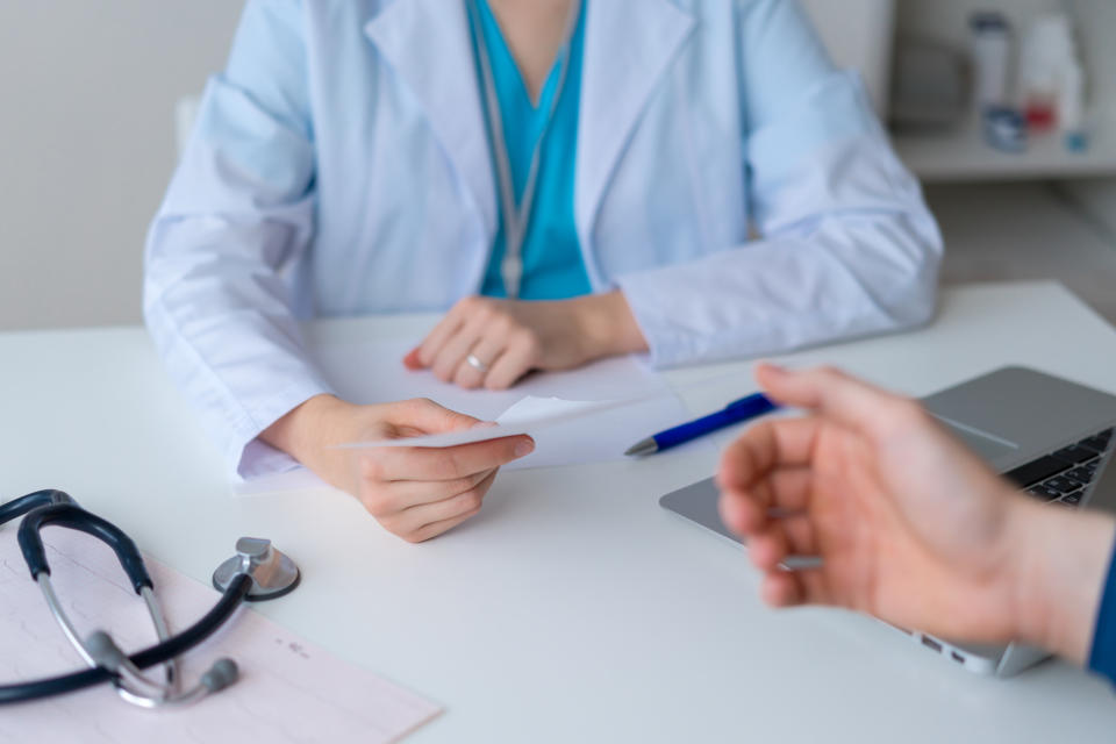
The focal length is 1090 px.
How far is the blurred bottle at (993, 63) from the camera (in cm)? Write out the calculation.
Edges: (990, 11), (996, 107)
Physical size parallel to the image plane ~ 20.0 cm
Size in pixels = sqrt((996 - 990)**2 + (107 - 11)**2) = 96 px
Distance = focal length * physical size / size in pixels = 1090 * 20.0 / 96 = 227.1 cm
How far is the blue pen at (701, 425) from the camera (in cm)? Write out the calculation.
Edges: (626, 455), (770, 399)
Physical size parallel to the image plane ~ 11.3 cm
Size in pixels = sqrt((770 - 626)**2 + (455 - 399)**2) = 155 px
Distance = focal length * physical size / size in pixels = 1090 * 11.3 / 155 = 79.5 cm
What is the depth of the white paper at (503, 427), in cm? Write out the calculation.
Edges: (343, 446), (644, 397)
Physical size parallel to the image plane ~ 16.7 cm
Size in pixels = sqrt((644 - 343)**2 + (446 - 397)**2) = 305 px
Distance = focal length * physical size / size in pixels = 1090 * 16.7 / 305 = 59.7 cm
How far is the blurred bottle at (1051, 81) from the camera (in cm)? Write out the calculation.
Edges: (1064, 14), (1064, 143)
Physical size parallel to the image plane ~ 26.1 cm
Size in pixels = 143 - 14 = 129 px
Distance = focal length * physical size / size in pixels = 1090 * 26.1 / 129 = 220.5 cm
